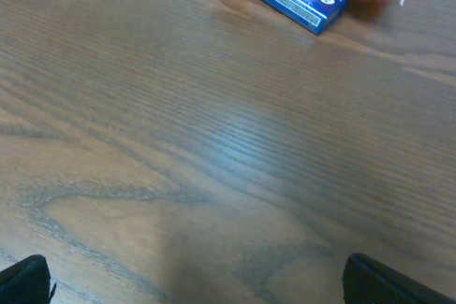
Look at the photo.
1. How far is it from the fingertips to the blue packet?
10.0 inches
